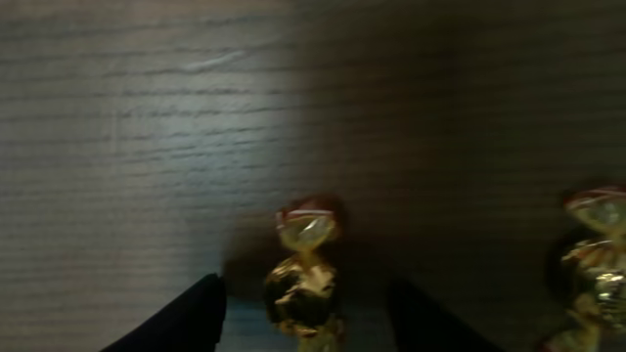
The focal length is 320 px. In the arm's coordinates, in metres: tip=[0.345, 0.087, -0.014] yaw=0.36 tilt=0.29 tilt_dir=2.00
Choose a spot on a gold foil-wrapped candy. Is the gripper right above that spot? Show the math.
Gold foil-wrapped candy: pixel (300, 293)
Going straight down, the gripper lands at: (312, 277)
Error right in the image: about -0.003 m
Error up in the image: about 0.001 m
Image right, in the arm's axes = (cos(yaw), sin(yaw)) = (cos(0.36), sin(0.36)) = (0.936, 0.352)
Image up, in the arm's axes = (-sin(yaw), cos(yaw)) = (-0.352, 0.936)
Move = error right * image right + error up * image up = -0.003 * (0.936, 0.352) + 0.001 * (-0.352, 0.936) = (-0.003, 0.000) m
Goal = tip + move = (0.345, 0.087) + (-0.003, 0.000) = (0.342, 0.087) m
Length of the move = sqrt((-0.003)^2 + 0.000^2) = 0.003 m
Lined up (within 0.02 m)? 0.003 < 0.02, so yes
